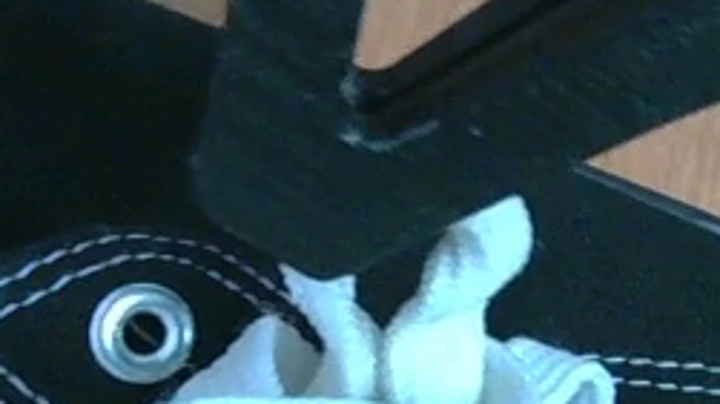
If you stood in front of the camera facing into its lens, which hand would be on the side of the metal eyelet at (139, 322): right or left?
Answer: right
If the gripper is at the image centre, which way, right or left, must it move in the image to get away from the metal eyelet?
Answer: right
